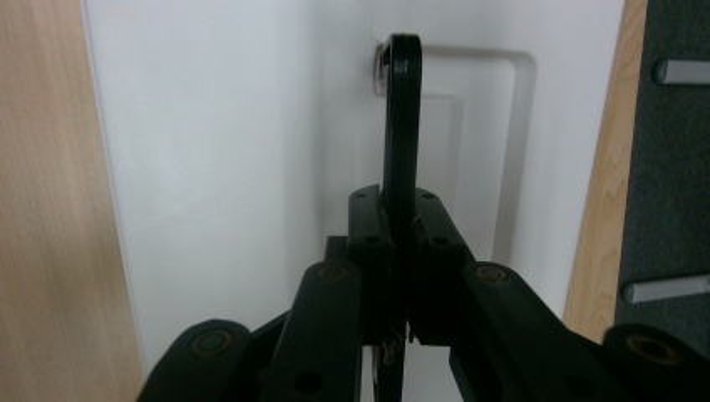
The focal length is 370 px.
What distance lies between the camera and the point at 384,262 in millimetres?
79

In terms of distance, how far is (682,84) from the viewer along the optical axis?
3.716 feet

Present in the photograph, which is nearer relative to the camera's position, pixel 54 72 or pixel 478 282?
pixel 478 282

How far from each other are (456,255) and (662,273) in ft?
5.338

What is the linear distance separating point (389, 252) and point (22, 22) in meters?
0.300

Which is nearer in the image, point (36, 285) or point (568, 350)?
point (568, 350)

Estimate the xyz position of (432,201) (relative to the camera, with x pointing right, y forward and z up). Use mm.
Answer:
(22, 103, 0)

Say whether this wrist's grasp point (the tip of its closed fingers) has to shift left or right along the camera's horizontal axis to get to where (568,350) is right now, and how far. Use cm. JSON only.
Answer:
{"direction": "right", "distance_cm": 2.3}

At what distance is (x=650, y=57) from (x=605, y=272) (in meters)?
1.035

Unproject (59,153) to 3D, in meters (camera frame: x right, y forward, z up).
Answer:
(-0.208, 0.255, 0.033)

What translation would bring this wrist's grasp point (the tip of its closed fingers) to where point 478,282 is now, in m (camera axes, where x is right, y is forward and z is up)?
(0.015, -0.041, -0.009)

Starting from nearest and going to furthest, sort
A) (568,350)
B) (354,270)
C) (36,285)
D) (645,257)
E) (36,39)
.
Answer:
(568,350), (354,270), (36,39), (36,285), (645,257)

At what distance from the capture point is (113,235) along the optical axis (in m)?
0.274

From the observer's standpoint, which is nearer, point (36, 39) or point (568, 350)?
point (568, 350)

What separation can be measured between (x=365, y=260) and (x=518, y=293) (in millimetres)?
31

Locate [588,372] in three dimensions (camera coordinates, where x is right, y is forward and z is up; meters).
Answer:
(0.032, 0.050, -0.024)

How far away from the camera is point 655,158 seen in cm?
116.7

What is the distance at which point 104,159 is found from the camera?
26.3 centimetres

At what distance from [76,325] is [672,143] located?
5.116ft

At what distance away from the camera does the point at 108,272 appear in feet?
0.912

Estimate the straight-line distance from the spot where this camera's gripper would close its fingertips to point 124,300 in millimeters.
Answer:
267

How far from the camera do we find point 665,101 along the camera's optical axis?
1131 mm

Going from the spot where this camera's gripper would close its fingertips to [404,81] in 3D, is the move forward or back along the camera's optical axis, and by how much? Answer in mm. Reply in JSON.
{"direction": "back", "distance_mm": 30}

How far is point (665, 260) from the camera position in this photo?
1.271 m

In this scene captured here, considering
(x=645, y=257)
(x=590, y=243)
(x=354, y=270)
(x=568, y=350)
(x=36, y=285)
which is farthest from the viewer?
(x=645, y=257)

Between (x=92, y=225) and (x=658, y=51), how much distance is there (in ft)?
4.767

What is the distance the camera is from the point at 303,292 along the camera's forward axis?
6.9 cm
